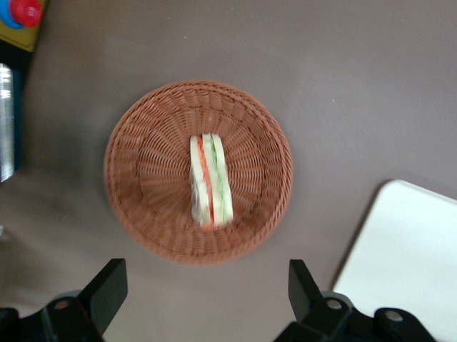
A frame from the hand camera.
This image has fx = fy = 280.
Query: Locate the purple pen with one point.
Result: I don't see any purple pen in this image.
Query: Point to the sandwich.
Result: (210, 178)
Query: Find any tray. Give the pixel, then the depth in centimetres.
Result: (407, 264), 51.5cm
